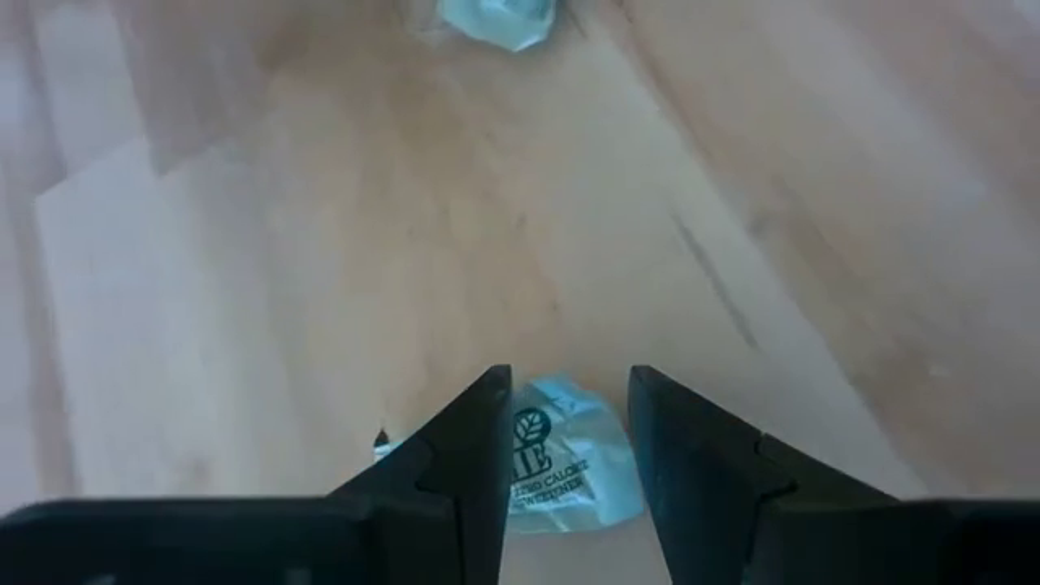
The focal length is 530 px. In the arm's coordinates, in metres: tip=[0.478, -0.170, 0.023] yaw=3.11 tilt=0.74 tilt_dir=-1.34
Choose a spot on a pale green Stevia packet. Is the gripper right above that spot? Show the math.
Pale green Stevia packet: pixel (556, 468)
Spot straight below the gripper: (573, 388)
Offset right in the picture ≈ -0.004 m
Offset up in the picture ≈ -0.015 m
Picture right, in the arm's axes = (cos(yaw), sin(yaw)) = (cos(3.11), sin(3.11)) = (-1.000, 0.032)
Picture up, in the arm's axes = (-sin(yaw), cos(yaw)) = (-0.032, -1.000)
Move = offset right × picture right + offset up × picture up = -0.004 × (-1.000, 0.032) + (-0.015) × (-0.032, -1.000) = (0.004, 0.015) m
Target = tip + move = (0.478, -0.170) + (0.004, 0.015) = (0.482, -0.155) m
Length of the move = √(0.004² + 0.015²) = 0.016 m
Lined up (within 0.02 m)? 0.016 < 0.02, so yes
